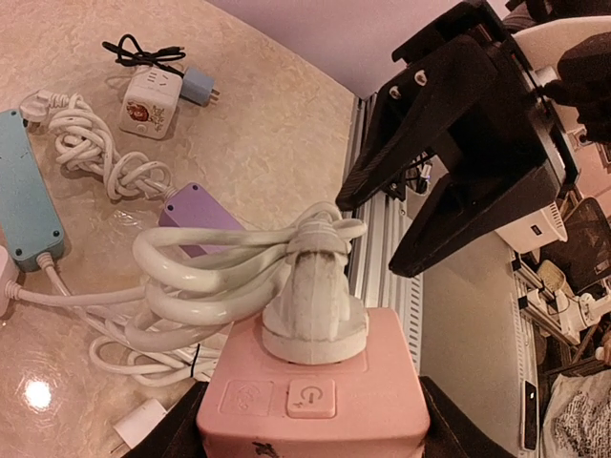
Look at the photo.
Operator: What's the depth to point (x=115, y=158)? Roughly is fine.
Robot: I'd say 0.28 meters.
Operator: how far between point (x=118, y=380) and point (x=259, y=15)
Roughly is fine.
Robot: About 0.68 meters apart.
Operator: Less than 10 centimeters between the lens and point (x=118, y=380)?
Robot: nope
